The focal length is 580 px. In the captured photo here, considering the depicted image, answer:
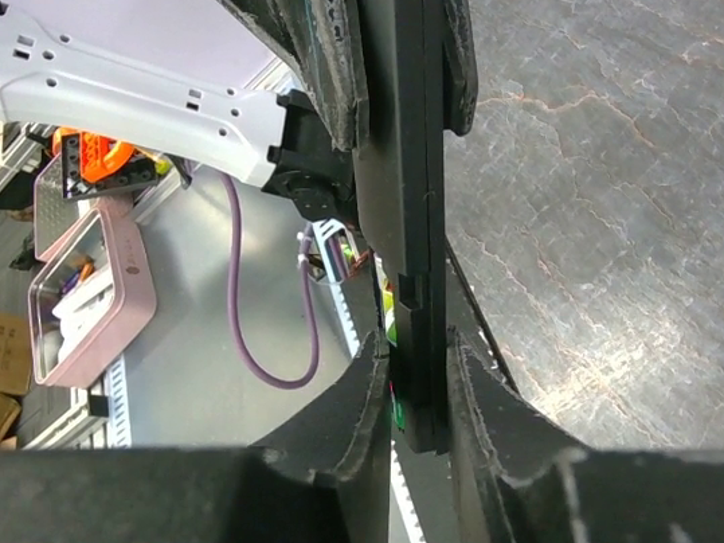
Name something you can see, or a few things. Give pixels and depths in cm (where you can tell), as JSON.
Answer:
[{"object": "green battery", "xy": [396, 410]}, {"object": "remote control", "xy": [414, 192], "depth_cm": 10.9}]

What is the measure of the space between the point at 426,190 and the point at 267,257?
570 mm

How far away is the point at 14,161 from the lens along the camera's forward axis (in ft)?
4.051

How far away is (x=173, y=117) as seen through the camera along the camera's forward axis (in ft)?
1.398

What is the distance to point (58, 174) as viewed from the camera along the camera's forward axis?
1007mm

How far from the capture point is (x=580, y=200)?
447 mm

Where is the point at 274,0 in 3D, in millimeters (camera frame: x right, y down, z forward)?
(-19, -60, 132)

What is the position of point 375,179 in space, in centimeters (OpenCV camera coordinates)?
(0.3, -1.9, 12.1)

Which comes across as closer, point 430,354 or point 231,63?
point 430,354

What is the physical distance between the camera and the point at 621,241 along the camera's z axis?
0.417m

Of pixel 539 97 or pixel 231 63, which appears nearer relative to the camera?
pixel 539 97

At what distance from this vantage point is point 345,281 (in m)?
0.579

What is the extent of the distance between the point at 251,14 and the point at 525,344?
364mm

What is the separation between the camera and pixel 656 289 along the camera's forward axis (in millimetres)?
391

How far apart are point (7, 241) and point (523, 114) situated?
3.563m

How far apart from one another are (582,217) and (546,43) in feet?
0.585

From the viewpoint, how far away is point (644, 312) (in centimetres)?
39.2

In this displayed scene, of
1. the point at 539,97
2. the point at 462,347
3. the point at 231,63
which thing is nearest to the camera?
the point at 462,347
